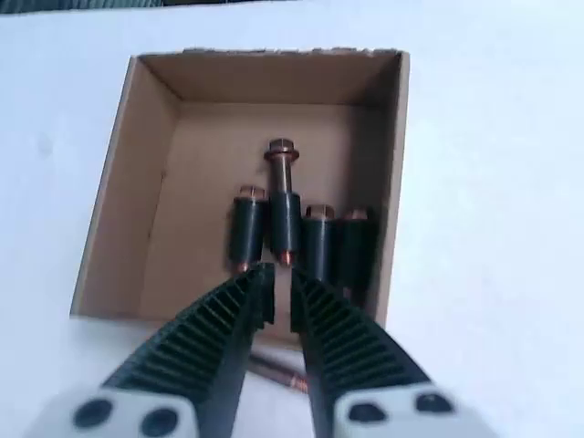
the loose bolt at <275, 370> observed depth: 0.220 m
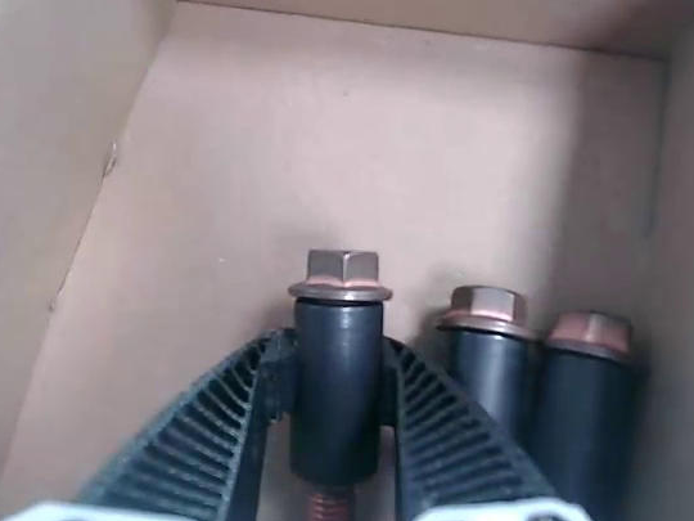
the cardboard box at <316, 125> observed depth: 0.158 m
